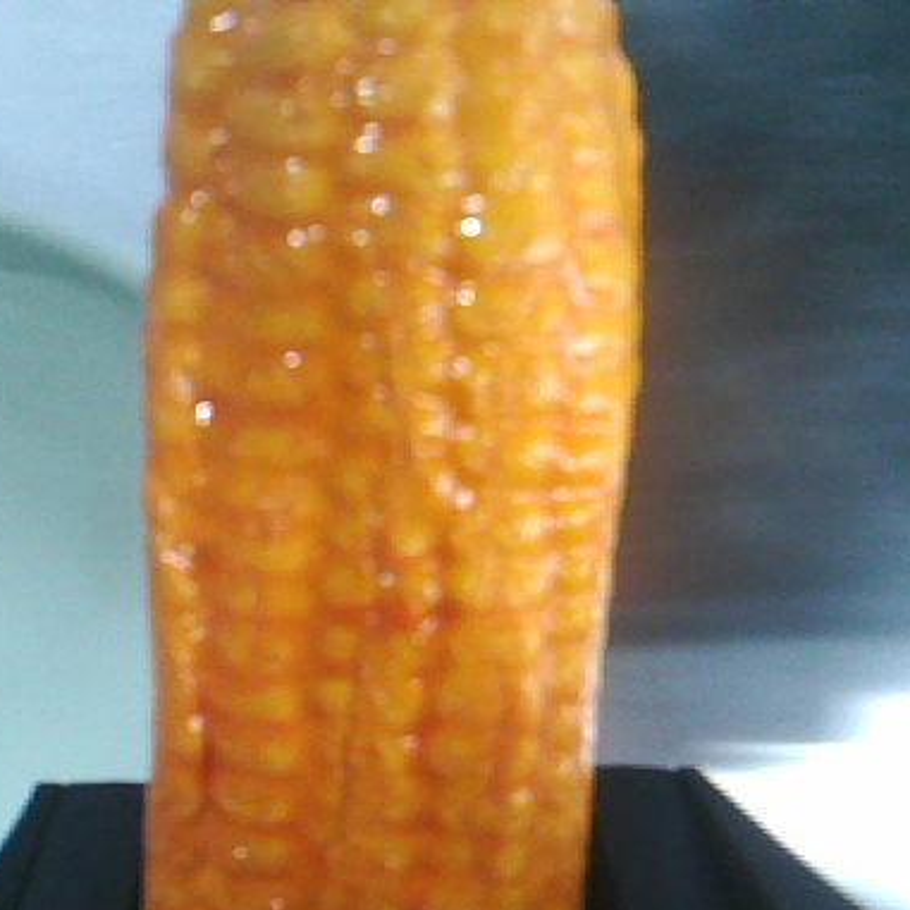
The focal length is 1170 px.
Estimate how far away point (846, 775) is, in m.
0.167
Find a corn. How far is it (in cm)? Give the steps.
Position in the image: (390, 335)
Edges: (150, 572), (606, 574)
Size in the image = sqrt((606 - 150)**2 + (574 - 572)**2) = 456 px
Actual size ~ 3.6 cm
Distance = focal length * actual size / size in the image = 1170 * 3.6 / 456 = 9.2 cm
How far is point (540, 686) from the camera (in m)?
0.091
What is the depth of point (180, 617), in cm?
9.1
